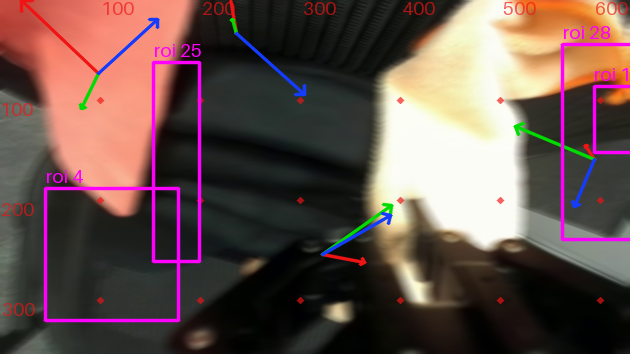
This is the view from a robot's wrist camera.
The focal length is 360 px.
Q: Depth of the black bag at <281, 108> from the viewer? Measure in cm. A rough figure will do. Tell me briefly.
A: From the lens, the black bag at <281, 108> is about 14cm away.
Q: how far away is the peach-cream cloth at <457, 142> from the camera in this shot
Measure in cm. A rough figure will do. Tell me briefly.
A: From the lens, the peach-cream cloth at <457, 142> is about 17cm away.
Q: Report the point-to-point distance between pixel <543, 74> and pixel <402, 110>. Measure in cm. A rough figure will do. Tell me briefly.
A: The distance separating pixel <543, 74> and pixel <402, 110> is roughly 6cm.
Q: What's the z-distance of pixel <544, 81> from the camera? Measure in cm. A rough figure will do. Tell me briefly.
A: From where the picture was taken, pixel <544, 81> is about 16cm away.
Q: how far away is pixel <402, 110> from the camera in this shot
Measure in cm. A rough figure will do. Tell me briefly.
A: The z-distance from the camera to pixel <402, 110> is 16cm.
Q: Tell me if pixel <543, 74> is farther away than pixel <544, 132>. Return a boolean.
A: false
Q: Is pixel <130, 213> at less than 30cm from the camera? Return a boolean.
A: true
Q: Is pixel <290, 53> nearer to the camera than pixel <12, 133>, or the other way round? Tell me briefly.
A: Weighing pixel <12, 133> against pixel <290, 53> for camera distance, the nearer is pixel <290, 53>.
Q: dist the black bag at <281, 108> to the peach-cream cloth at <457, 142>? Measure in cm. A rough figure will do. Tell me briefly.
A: The distance separating the black bag at <281, 108> and the peach-cream cloth at <457, 142> is roughly 8cm.
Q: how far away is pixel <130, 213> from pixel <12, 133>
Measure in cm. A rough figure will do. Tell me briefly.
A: Pixel <12, 133> and pixel <130, 213> are 104cm apart.
